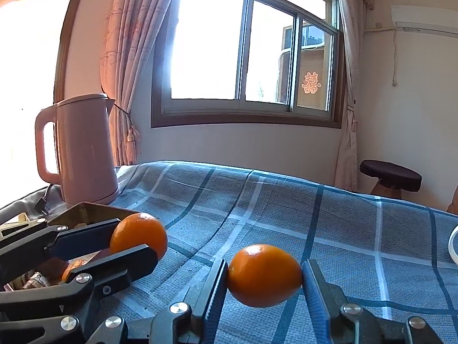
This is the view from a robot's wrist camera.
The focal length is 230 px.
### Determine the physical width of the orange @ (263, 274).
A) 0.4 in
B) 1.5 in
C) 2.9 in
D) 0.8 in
B)

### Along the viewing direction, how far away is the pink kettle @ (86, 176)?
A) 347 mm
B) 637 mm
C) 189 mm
A)

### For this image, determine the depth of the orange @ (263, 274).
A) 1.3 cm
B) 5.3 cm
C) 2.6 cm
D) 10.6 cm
D)

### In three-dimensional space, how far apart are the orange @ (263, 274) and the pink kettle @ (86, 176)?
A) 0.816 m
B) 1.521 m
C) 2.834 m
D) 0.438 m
D)

